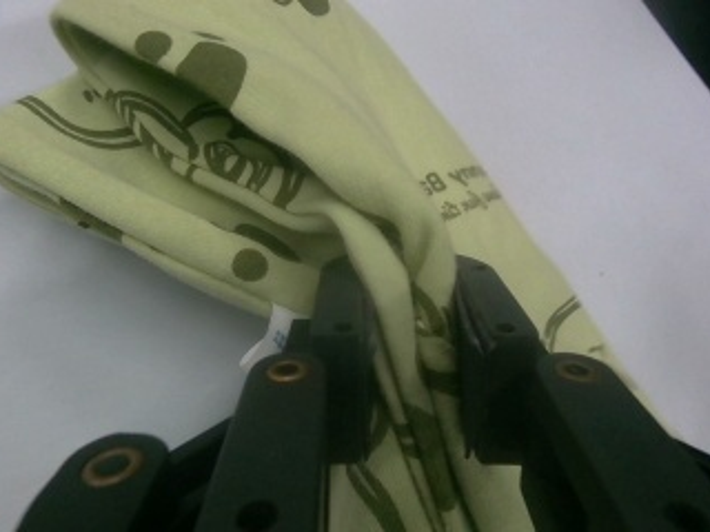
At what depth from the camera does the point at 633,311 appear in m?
0.203

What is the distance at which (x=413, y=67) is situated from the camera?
0.194m

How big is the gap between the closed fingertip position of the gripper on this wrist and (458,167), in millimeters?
41

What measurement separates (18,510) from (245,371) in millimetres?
53

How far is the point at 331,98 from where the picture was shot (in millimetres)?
90

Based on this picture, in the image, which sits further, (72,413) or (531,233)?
(531,233)

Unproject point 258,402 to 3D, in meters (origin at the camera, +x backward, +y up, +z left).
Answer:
(-0.064, -0.018, 0.013)

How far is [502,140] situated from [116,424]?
174 millimetres

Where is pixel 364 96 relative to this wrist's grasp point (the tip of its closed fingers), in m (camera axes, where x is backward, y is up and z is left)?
(-0.001, 0.048, 0.008)

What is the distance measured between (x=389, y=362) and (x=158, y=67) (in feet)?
0.238

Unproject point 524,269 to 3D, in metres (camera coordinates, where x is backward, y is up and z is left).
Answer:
(-0.123, -0.001, -0.043)

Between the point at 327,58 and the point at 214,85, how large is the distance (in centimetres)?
3.1

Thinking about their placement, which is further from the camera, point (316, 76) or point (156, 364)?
point (156, 364)

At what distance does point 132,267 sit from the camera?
0.122 meters

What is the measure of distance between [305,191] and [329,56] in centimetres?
3.6

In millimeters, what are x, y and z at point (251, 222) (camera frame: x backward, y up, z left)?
(-99, 9, 21)

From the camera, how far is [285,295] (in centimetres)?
9.7

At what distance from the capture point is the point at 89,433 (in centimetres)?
10.6

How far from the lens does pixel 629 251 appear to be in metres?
0.216

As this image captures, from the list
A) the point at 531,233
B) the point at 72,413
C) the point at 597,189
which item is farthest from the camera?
the point at 597,189

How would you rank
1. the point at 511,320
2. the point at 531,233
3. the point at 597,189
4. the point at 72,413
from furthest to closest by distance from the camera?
the point at 597,189 → the point at 531,233 → the point at 72,413 → the point at 511,320

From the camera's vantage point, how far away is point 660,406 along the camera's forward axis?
19.1cm

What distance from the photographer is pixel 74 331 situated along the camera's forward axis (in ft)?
0.366

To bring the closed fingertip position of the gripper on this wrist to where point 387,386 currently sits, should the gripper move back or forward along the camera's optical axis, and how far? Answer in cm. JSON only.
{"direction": "back", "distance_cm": 2.4}

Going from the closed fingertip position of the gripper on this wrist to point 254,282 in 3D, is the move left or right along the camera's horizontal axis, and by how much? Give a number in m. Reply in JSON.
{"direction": "left", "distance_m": 0.030}

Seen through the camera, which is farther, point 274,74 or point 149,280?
point 149,280

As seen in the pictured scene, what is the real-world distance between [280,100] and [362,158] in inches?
0.71
